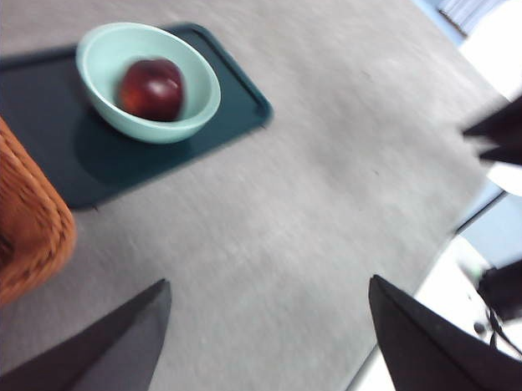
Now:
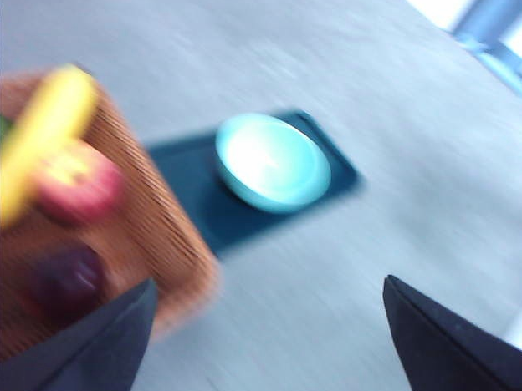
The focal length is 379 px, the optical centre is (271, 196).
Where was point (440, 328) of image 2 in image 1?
on the gripper
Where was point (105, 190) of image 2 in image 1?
out of view
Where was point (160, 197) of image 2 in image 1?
out of view
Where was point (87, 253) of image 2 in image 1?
out of view
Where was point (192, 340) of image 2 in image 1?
[54, 307]
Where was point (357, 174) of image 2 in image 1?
[266, 103]
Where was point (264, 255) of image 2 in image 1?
[153, 199]
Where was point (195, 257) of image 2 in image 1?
[41, 206]
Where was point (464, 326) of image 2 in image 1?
on the gripper
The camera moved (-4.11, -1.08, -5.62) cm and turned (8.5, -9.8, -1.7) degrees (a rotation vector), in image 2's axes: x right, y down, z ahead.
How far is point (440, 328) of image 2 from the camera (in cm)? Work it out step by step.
Same point in image 1: it moves with the camera, so can't triangulate
Estimated depth ≈ 8.7 cm
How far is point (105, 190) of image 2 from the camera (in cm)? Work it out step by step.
Same point in image 1: out of view, so can't triangulate
Estimated depth ≈ 32.3 cm
